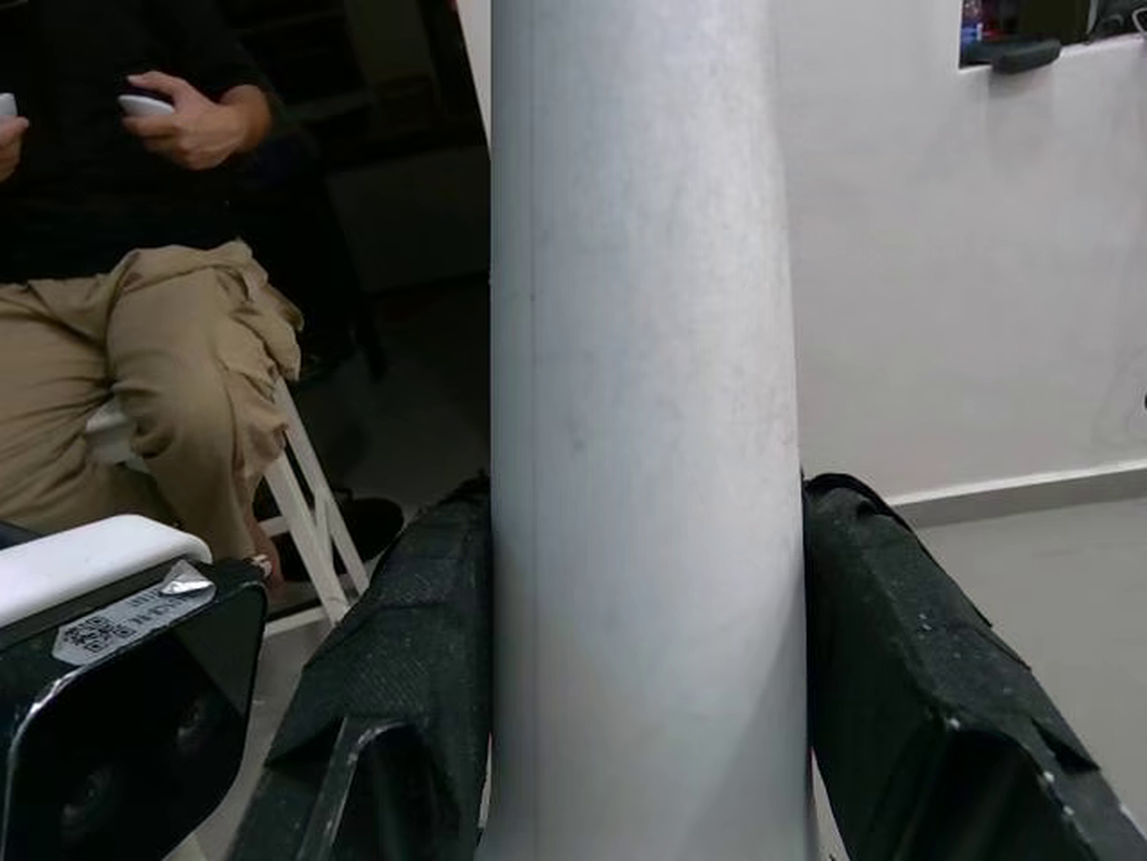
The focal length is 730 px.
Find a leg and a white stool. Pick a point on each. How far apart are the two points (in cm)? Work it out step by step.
Leg: at (201, 336), depth ≈ 93.3 cm
White stool: at (309, 528), depth ≈ 121.8 cm
Gap in the image plane ≈ 29.1 cm
Depth gap = 121.8 - 93.3 = 28.5 cm
Total distance = √(gap in the image plane² + depth gap²) = √(29.1² + 28.5²) = 40.7 cm
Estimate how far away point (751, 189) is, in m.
0.077
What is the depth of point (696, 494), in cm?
7.4
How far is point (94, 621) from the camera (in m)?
0.103
